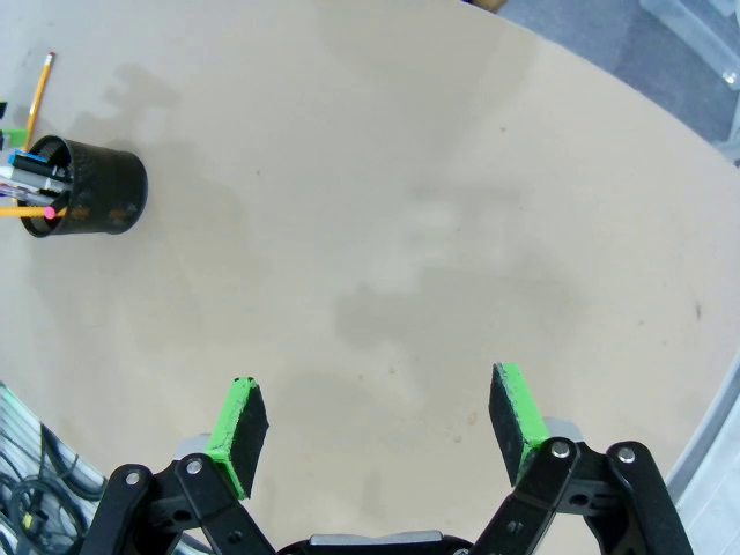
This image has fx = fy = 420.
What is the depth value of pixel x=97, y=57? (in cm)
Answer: Approximately 33.5 centimetres.
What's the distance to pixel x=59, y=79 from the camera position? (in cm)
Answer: Around 34.4 centimetres.
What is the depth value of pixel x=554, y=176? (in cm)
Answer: That's 30.1 centimetres.
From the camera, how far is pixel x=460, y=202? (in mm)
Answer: Pixel x=460, y=202 sits about 312 millimetres away.
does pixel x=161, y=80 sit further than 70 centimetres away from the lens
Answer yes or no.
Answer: no
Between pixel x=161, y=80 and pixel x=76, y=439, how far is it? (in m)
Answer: Somewhere around 0.412 metres.
